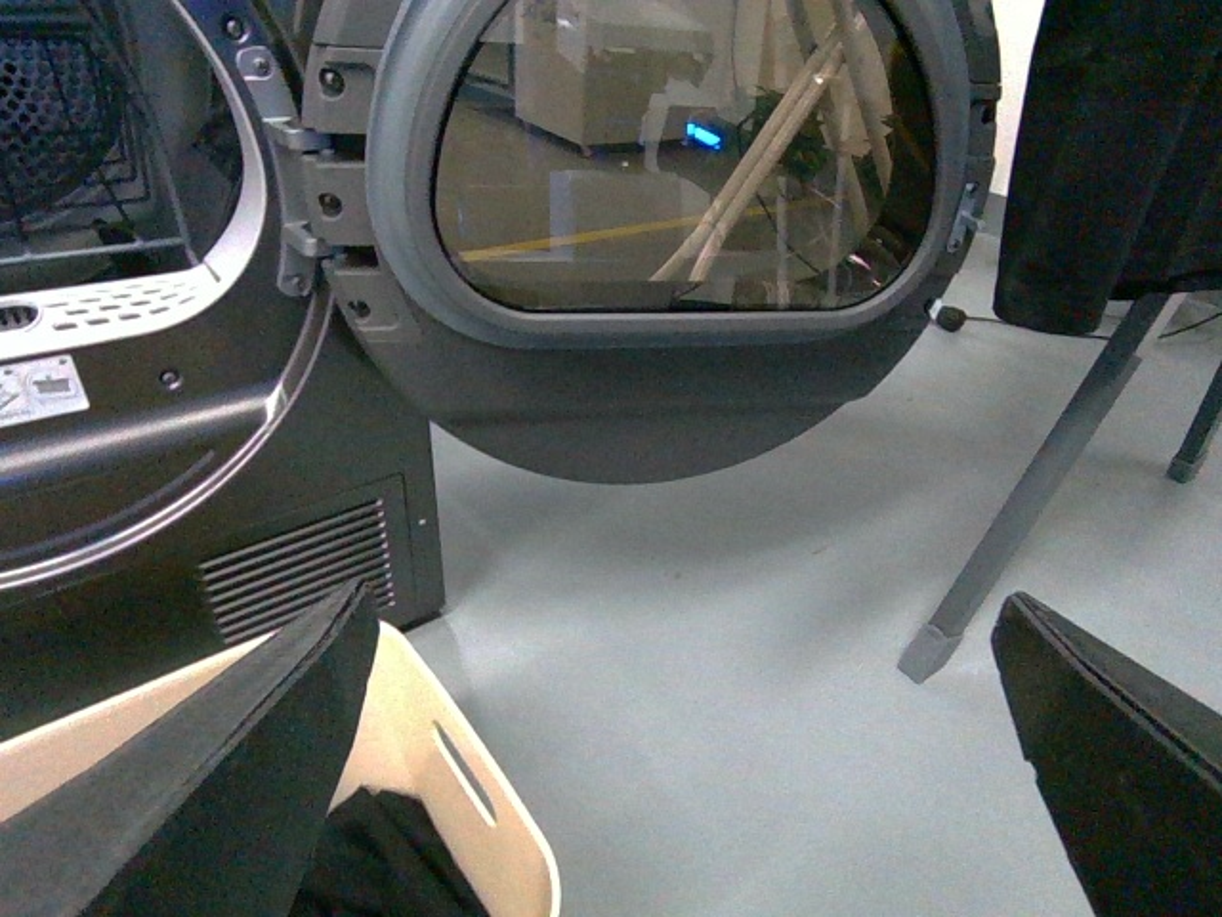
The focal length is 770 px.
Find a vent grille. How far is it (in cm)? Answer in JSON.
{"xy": [256, 587], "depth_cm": 64.3}
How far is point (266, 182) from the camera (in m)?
0.481
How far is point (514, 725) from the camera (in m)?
0.704
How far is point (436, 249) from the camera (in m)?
0.454
